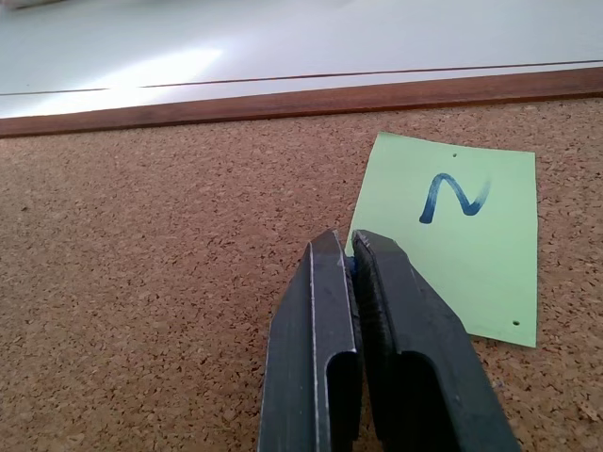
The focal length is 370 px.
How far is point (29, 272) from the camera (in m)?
0.14
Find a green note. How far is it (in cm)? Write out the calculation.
Pixel: (467, 237)
Edges: (352, 225), (537, 250)
Apparent span = sqrt((537 - 352)^2 + (250 - 225)^2) = 187 px
Real span: about 5.3 cm
Distance = focal length * real span / apparent span = 370 * 5.3 / 187 = 10.5 cm
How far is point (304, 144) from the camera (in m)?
0.15
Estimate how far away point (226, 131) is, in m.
0.17
